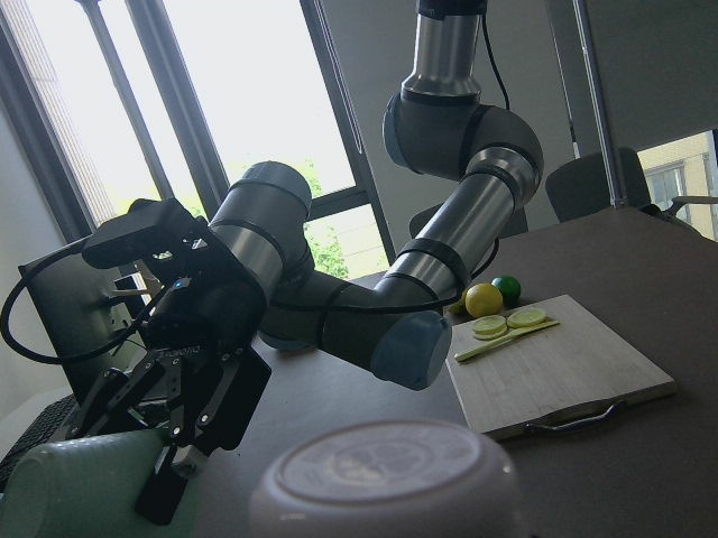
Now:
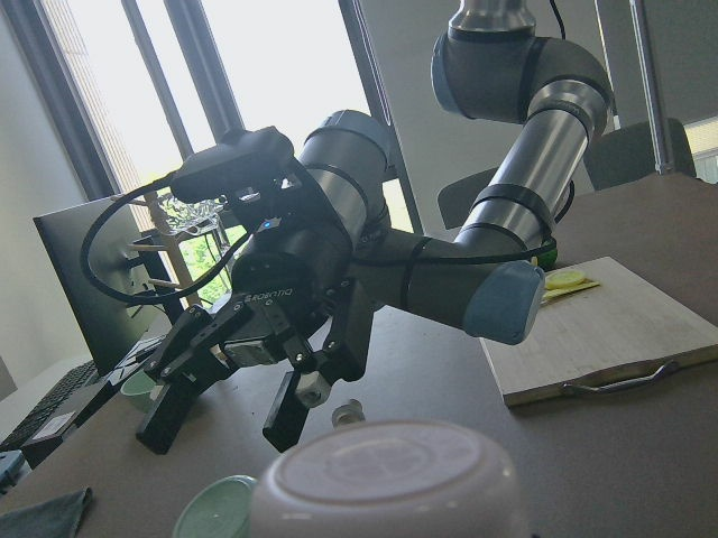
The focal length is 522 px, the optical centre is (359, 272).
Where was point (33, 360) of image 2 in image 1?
[4, 394]
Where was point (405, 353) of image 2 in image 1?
[382, 392]
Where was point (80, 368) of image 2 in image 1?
[57, 403]
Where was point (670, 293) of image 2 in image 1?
[621, 332]
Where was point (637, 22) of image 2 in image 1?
[590, 70]
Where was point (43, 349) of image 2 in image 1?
[14, 382]
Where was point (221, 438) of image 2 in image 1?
[209, 481]
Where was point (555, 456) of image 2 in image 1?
[519, 493]
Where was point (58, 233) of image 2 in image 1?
[42, 279]
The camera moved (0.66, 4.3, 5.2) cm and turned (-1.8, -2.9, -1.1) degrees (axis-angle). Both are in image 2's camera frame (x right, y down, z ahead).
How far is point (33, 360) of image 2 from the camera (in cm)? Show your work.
Match in image 1: (4, 394)
Lens distortion: small
Without the rotation = (4, 394) rotated by (1.8, 2.9, 1.1) degrees = (41, 367)
Disparity in x = 41 - 33 = 8 px, too small to triangulate
Depth by eye ≈ 234.7 cm
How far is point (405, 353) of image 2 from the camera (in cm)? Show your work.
Match in image 1: (382, 392)
Lens distortion: small
Without the rotation = (382, 392) rotated by (1.8, 2.9, 1.1) degrees = (406, 376)
Disparity in y = 376 - 353 = 23 px
Pixels from centre = 376 - 272 = 104 px
Depth = (focal length × move down - pixels from centre × move ahead) / disparity = (522 × 4.3 - 104 × 5.2) / 23 = (2244.6 - 540.8) / 23 = 1703.8 / 23 = 74.1 cm
